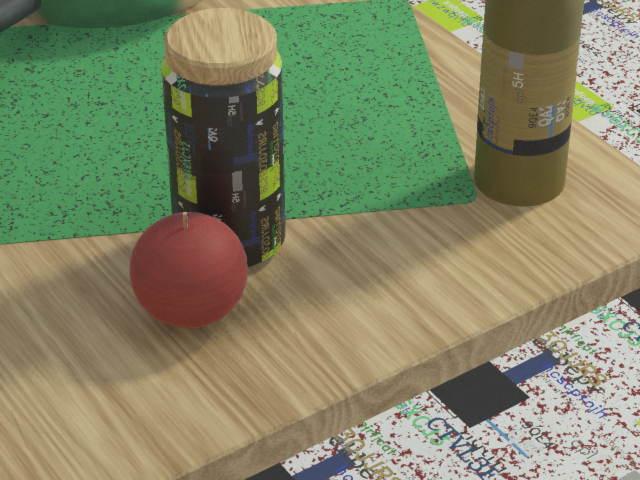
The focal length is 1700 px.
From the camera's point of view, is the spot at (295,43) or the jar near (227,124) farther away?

the spot at (295,43)

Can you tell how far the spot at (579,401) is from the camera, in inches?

roughly 83.4 inches

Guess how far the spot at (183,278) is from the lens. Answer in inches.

roughly 38.0 inches

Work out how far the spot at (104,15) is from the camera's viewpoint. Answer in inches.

roughly 49.6 inches

